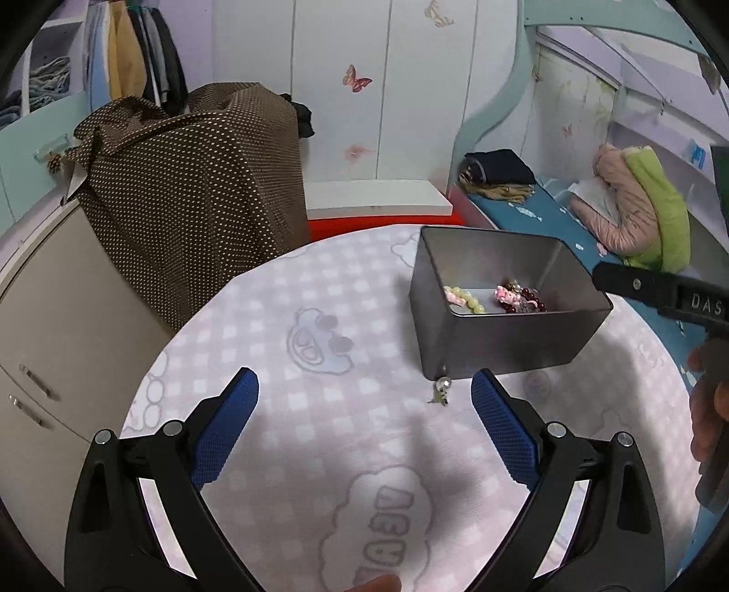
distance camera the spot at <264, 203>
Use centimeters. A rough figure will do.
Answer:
53
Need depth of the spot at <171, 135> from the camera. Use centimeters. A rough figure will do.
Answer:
38
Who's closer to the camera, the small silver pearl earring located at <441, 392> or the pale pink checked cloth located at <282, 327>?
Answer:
small silver pearl earring
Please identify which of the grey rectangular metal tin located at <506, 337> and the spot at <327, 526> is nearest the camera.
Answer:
spot at <327, 526>
